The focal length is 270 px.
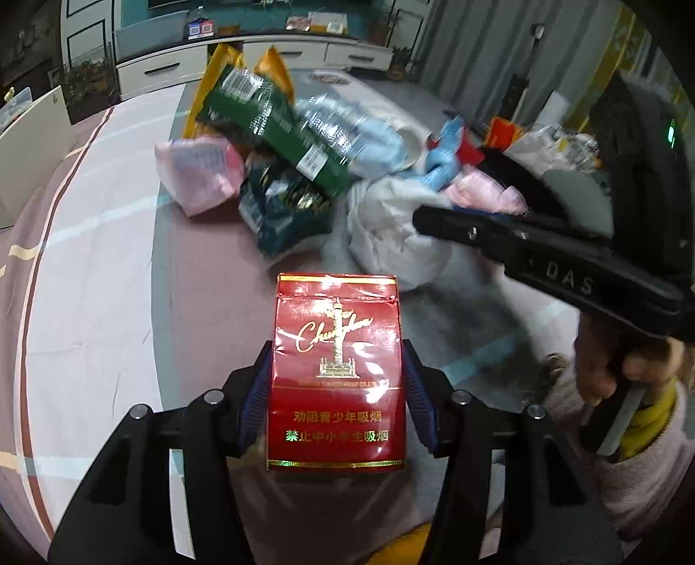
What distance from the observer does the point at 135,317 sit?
141mm

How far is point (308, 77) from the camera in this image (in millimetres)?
432

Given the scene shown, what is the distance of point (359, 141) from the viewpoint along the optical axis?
0.21 metres

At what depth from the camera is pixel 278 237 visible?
0.468ft

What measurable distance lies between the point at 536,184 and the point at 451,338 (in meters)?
0.45

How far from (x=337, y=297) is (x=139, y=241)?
0.562 ft

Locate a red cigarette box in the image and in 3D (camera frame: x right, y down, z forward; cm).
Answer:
(337, 313), at (0.0, 1.5, 11.6)

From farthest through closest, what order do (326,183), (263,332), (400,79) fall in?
(400,79)
(326,183)
(263,332)

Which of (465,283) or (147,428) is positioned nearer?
(147,428)

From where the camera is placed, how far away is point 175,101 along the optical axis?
311mm

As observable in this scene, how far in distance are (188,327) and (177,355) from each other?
20mm

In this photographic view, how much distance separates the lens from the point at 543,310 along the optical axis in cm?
21.2

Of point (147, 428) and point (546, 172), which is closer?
point (147, 428)

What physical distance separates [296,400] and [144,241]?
17.4 centimetres

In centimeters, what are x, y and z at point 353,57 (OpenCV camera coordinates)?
(13.1, -171.0, 152.2)

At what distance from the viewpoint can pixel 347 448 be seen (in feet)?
0.29

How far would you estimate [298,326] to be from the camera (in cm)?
11.2

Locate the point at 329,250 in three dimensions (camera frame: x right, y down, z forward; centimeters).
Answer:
(-0.5, -2.2, 19.8)
